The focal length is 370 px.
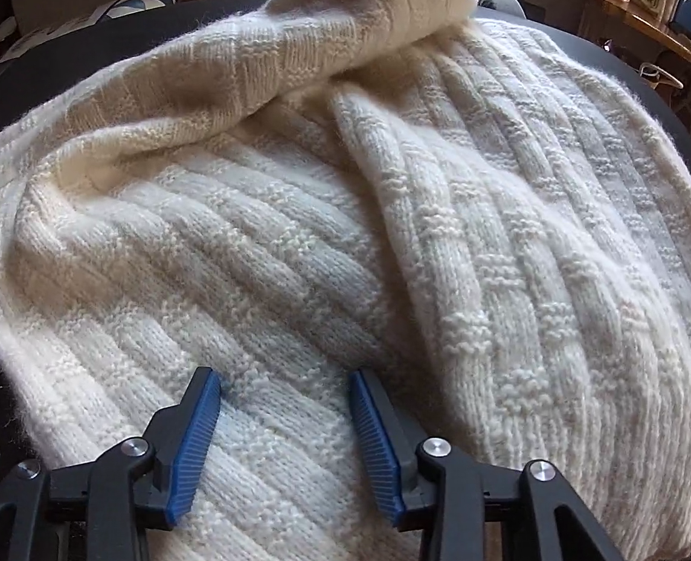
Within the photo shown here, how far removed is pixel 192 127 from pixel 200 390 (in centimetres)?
11.1

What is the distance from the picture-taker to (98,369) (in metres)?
0.099

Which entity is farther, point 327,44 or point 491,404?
point 327,44

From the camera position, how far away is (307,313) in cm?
11.1

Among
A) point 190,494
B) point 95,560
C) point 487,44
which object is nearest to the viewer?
point 95,560

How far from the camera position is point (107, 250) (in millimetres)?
109

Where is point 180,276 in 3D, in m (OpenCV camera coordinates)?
(-0.054, -0.001, 0.113)

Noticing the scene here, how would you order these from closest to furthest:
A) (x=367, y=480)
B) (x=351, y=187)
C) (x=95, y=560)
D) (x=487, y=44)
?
(x=95, y=560) → (x=367, y=480) → (x=351, y=187) → (x=487, y=44)

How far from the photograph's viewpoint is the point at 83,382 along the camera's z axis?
95mm

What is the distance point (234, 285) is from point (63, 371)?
0.067 meters

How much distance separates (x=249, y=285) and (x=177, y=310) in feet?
0.083

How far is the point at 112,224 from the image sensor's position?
11.3 centimetres

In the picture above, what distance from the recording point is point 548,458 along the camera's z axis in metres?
0.085

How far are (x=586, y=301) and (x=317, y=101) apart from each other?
0.131 m

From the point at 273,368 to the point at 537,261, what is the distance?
87 mm

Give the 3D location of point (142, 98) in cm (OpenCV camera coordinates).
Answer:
(-9.0, -8.4, 13.8)

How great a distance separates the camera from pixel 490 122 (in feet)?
0.487

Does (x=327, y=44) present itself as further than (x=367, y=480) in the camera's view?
Yes

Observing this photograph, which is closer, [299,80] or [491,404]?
[491,404]

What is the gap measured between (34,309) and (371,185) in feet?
0.447

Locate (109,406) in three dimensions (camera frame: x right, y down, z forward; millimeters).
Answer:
(-71, 40, 93)

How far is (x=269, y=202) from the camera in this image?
0.124 m

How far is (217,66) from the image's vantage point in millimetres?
131
